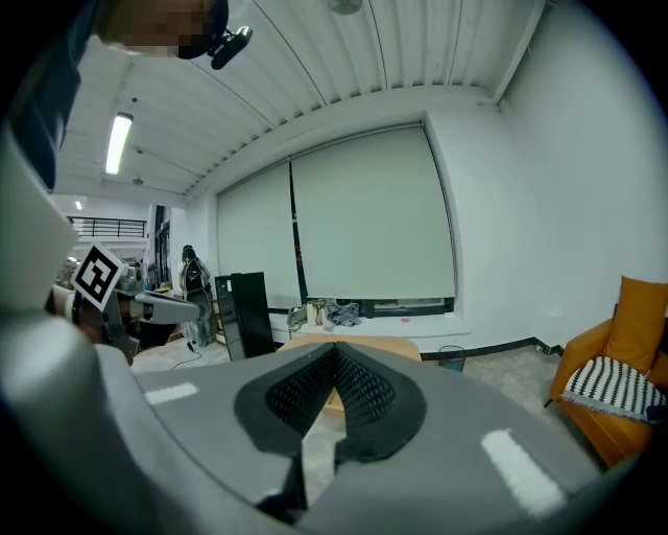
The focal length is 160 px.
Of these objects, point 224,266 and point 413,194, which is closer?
point 413,194

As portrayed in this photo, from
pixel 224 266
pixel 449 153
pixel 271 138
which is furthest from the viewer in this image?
pixel 224 266

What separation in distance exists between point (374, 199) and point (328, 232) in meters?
0.621

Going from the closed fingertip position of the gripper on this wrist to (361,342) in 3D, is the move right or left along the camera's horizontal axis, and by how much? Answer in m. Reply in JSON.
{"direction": "right", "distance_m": 0.197}

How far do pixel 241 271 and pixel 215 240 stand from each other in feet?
2.926

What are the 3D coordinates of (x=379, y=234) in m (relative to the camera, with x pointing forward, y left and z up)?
(1.559, -0.444, 0.288)

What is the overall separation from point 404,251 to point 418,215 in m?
0.380

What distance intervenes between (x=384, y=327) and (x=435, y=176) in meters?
1.609

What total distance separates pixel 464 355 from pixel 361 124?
103.99 inches

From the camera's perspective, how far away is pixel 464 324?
1138 millimetres

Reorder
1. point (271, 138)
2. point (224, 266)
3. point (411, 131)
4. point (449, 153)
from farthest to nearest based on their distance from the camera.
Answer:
point (224, 266)
point (271, 138)
point (411, 131)
point (449, 153)

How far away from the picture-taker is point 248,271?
2206 mm

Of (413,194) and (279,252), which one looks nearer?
(413,194)

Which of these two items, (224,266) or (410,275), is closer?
(410,275)

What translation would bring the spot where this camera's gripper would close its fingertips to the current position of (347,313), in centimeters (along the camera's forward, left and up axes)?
(150.5, -12.3, -49.3)

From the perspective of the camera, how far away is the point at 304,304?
189.6 cm

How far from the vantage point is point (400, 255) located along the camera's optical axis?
1.497 metres

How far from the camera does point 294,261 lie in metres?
1.929

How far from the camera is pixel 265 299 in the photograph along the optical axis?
1615 millimetres

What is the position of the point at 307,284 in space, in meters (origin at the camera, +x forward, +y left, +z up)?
(1.900, 0.355, -0.273)

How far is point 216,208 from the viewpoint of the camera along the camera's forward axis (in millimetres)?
2432

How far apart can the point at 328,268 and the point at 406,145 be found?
1.627m

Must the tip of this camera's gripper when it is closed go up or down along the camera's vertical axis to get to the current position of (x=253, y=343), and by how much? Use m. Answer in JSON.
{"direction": "down", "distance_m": 0.766}

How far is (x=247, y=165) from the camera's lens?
1866mm

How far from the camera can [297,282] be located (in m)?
1.931

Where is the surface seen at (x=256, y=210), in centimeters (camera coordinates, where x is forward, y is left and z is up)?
(209.8, 117.7, 76.7)

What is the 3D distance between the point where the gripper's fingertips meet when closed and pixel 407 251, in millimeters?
1548
